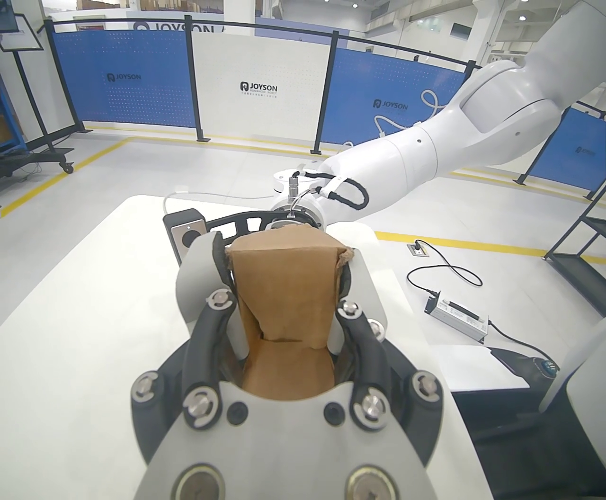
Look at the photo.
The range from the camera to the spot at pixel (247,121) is 260cm.
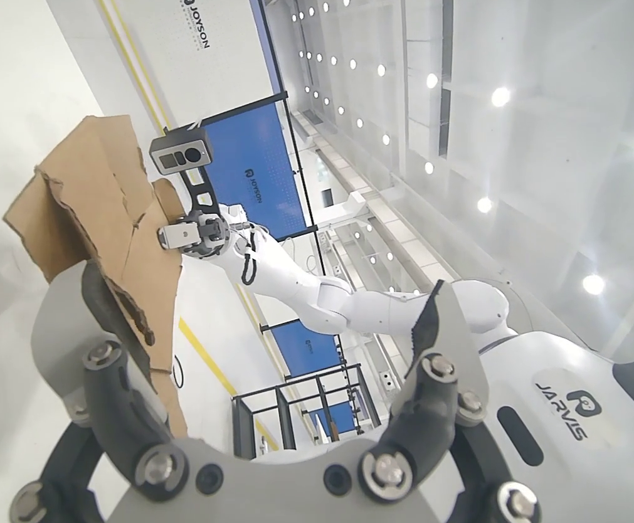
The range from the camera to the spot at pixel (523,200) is 447cm.
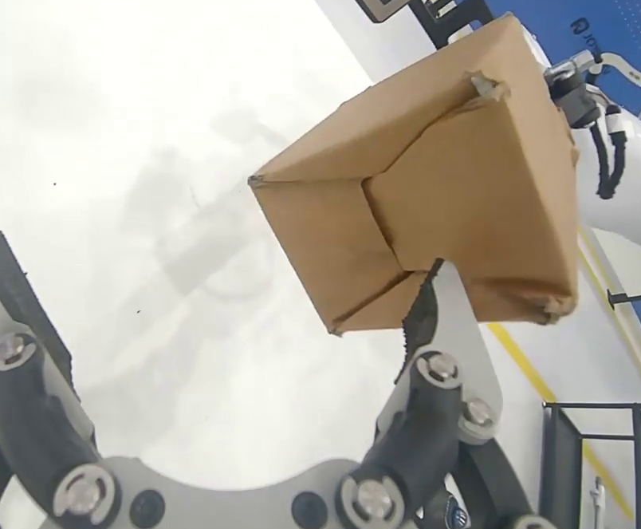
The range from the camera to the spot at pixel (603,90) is 257cm.
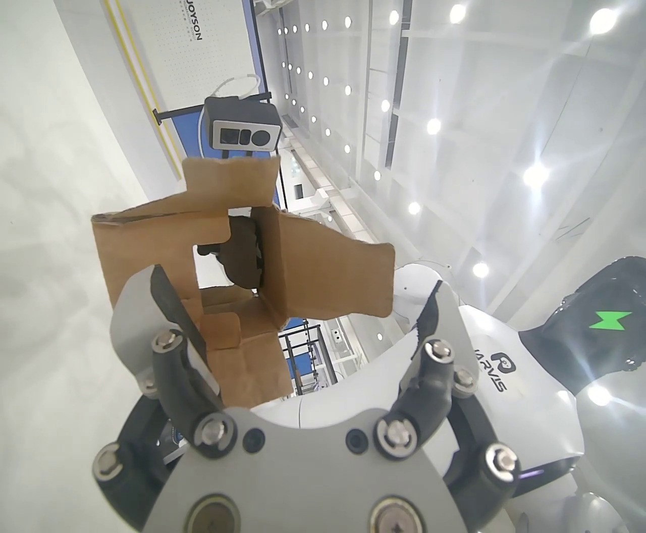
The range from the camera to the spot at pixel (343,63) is 540cm.
